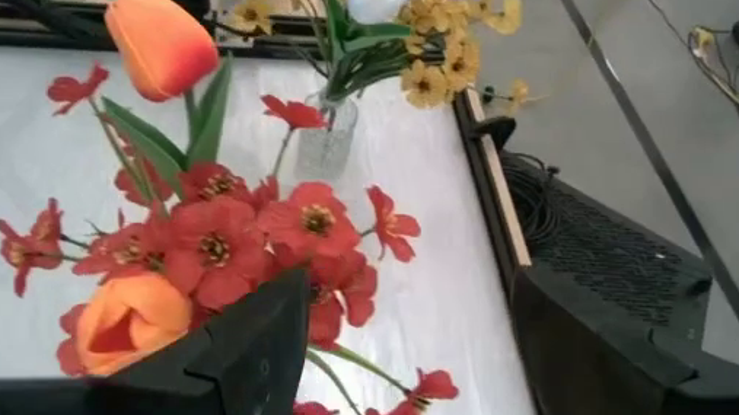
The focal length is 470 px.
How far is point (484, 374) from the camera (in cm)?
48.8
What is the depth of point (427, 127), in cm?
65.8
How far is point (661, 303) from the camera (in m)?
0.91
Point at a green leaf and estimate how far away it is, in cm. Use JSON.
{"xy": [150, 141], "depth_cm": 20.7}
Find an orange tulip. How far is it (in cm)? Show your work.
Pixel: (166, 45)
Endpoints: (124, 59), (189, 16)
Apparent size = sqrt((189 - 124)^2 + (59 - 16)^2) = 78 px
True size ≈ 3.0 cm
Depth = focal length * true size / apparent size = 470 * 3.0 / 78 = 18.1 cm
